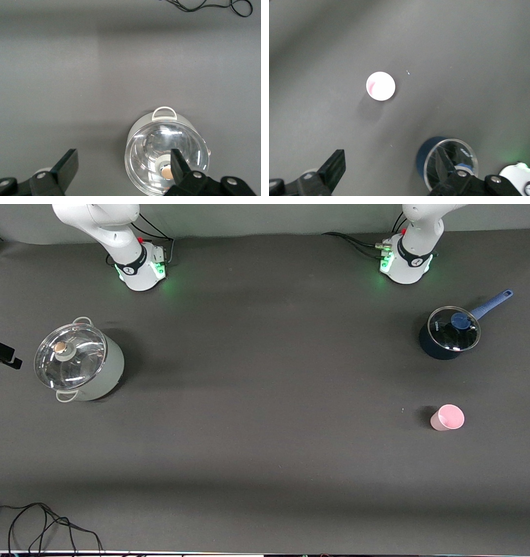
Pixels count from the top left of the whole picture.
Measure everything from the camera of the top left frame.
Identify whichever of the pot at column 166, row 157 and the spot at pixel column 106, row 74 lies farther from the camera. The spot at pixel column 106, row 74.
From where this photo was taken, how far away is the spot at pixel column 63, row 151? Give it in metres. 0.613 metres.
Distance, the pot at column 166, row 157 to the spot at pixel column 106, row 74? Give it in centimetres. 33.6 centimetres.
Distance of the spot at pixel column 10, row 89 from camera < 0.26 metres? No.
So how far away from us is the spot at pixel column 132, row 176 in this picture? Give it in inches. 18.4 inches.
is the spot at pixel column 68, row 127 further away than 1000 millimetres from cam No.
